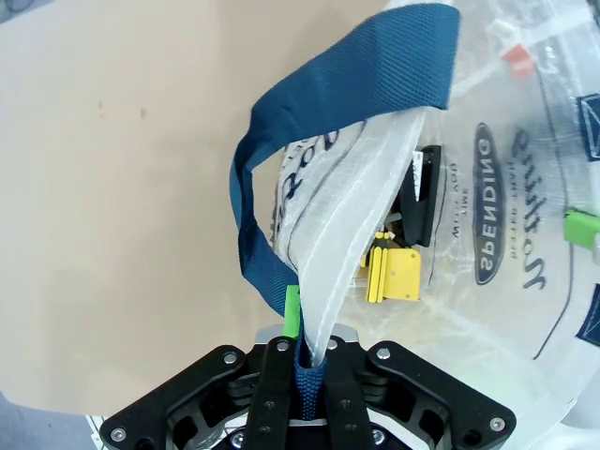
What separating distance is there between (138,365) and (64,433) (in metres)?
1.736

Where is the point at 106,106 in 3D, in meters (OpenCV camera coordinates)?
(-0.226, -0.144, 0.335)

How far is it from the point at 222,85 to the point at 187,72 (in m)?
0.044

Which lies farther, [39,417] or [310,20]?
[39,417]

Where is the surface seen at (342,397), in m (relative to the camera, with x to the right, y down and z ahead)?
(0.012, 0.047, 0.087)

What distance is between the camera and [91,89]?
328mm

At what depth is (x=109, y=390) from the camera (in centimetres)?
39.1

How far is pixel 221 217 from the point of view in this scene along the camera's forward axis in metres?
0.375

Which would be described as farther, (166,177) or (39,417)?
(39,417)

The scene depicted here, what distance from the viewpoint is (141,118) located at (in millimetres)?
344

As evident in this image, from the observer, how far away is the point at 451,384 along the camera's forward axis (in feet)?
0.284

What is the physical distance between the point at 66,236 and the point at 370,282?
370mm

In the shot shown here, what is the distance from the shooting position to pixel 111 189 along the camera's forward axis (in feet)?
1.155

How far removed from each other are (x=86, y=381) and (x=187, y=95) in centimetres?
41.1

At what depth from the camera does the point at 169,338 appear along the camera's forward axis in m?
0.390

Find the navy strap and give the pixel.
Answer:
[246,192]

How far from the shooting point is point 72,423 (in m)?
1.314

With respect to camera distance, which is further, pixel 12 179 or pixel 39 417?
pixel 39 417
